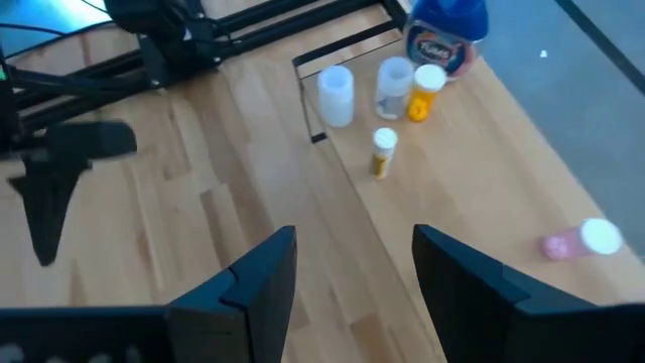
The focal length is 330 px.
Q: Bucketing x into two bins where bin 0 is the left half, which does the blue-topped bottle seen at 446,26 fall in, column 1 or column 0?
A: column 1
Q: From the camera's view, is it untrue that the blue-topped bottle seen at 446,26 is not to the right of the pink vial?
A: no
